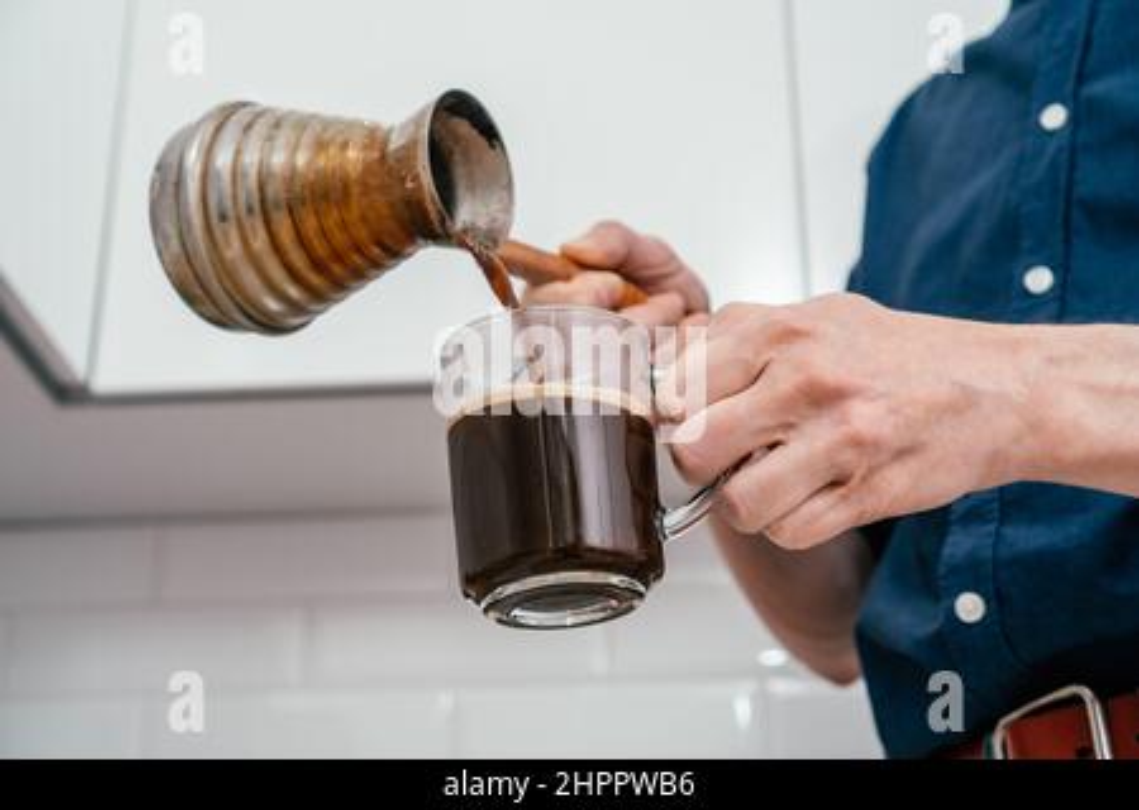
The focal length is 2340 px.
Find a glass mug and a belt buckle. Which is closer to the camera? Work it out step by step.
Glass mug: pixel (555, 467), depth ~ 82.7 cm
Belt buckle: pixel (1059, 699), depth ~ 98.2 cm
Depths: 82.7 < 98.2
Closer: glass mug
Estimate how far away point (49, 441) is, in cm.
129.0
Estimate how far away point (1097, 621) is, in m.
0.968
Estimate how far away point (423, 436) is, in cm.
129.7
